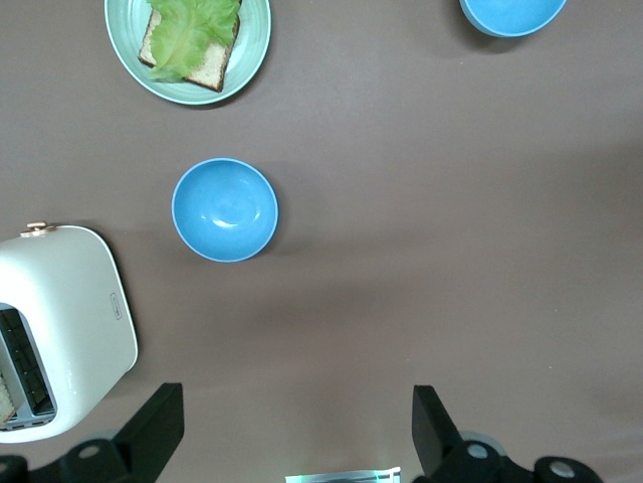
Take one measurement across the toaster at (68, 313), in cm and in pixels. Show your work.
Real size ≈ 25.2 cm
Edge pixels: (68, 225), (68, 429)
Size in pixels = 429 − 225 = 204 px
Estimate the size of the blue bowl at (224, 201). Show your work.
Real size ≈ 13.5 cm
Edge pixels: (172, 210), (277, 210)
Size in pixels = 277 − 172 = 105 px
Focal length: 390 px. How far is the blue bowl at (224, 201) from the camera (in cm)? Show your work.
Distance = focal length × real size / size in pixels = 390 × 13.5 / 105 = 50.1 cm
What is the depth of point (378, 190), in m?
0.55
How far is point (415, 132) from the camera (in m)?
0.53
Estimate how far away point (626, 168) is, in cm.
55.5
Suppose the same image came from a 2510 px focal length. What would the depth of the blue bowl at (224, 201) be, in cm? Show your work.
Distance = focal length × real size / size in pixels = 2510 × 13.5 / 105 = 322.7 cm
